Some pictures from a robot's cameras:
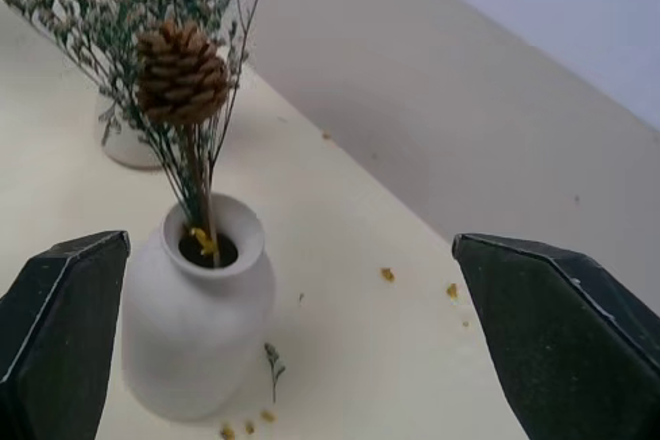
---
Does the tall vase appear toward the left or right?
left
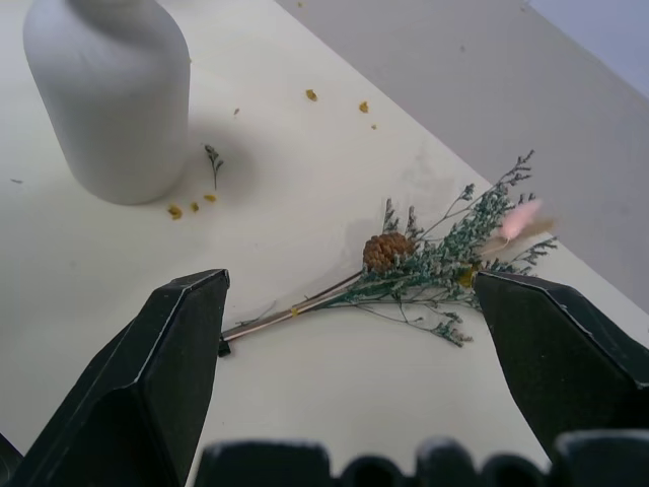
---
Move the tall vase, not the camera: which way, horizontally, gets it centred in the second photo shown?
right
